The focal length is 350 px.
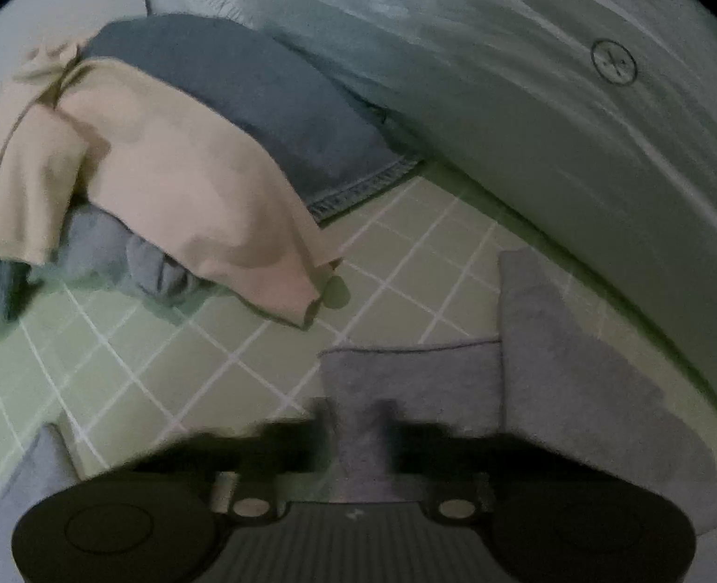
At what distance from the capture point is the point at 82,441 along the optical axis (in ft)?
0.465

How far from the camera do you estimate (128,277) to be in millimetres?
184

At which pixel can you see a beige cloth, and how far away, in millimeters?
[177, 185], 185 millimeters

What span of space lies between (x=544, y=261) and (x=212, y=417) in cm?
27.4

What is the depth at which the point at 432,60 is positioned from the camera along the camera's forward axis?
17.9 cm

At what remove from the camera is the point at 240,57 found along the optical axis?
25.0cm

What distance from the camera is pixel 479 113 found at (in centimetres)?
19.3

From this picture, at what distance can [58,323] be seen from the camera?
182mm

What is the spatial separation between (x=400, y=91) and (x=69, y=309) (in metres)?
0.281

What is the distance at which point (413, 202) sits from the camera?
288mm

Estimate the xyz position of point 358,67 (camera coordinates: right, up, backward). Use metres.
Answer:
(0.001, 0.163, -0.217)

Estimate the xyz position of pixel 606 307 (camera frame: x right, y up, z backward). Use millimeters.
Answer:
(217, -9, -251)

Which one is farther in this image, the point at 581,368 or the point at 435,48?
the point at 581,368

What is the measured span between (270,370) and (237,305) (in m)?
0.048

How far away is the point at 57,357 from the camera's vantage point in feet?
0.551

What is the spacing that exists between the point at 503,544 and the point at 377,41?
25.5 centimetres

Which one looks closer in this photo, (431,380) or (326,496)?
(326,496)

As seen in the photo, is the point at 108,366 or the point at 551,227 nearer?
the point at 108,366
